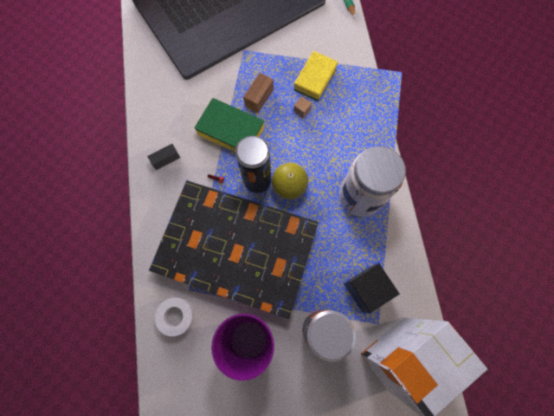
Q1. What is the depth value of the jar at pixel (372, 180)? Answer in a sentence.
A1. From the lens, the jar at pixel (372, 180) is about 52.5 centimeters away.

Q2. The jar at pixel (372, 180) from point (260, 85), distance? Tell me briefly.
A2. Straight-line distance, the jar at pixel (372, 180) to point (260, 85): 30.6 centimeters.

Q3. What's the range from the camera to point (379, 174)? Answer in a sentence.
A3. In this image, the depth of point (379, 174) is roughly 52.8 centimeters.

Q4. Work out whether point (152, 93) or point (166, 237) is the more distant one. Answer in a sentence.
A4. In this photo, of point (152, 93) and point (166, 237), the more distant one is point (152, 93).

